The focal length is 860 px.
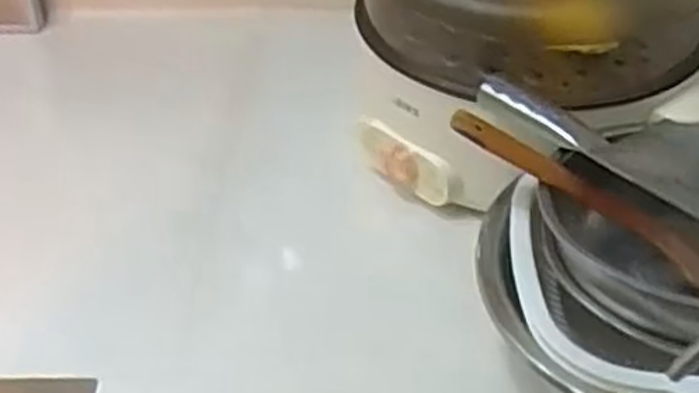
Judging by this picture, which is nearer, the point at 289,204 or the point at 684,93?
the point at 684,93

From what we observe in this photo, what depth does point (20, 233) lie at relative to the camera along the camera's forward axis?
111.1cm

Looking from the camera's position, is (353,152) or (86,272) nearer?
(353,152)

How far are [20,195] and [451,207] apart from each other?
605 mm

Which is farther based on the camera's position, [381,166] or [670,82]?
[381,166]

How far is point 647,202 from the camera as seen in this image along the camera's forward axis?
0.627 metres

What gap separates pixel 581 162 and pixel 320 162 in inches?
15.04

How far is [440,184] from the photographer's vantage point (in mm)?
796

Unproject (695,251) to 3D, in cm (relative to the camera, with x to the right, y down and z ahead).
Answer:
(25.3, 4.1, 62.0)

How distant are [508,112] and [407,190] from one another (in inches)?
6.95

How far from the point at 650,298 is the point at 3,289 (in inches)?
32.11

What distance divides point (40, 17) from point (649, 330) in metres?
0.865

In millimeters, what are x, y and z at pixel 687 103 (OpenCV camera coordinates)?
(298, -82, 745)

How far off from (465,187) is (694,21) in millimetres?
246

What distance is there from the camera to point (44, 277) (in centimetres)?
108.0

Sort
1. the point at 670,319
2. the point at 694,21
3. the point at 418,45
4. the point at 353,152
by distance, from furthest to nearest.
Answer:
the point at 353,152 → the point at 418,45 → the point at 694,21 → the point at 670,319

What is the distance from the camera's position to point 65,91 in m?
1.126

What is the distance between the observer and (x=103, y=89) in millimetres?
1126

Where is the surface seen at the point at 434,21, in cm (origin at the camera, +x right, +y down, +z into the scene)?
(7.5, -15.5, 75.7)

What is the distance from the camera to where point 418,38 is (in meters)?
0.802

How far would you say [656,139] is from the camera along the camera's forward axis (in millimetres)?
687

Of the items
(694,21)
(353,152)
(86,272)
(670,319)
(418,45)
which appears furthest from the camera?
(86,272)

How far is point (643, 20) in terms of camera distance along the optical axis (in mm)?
724
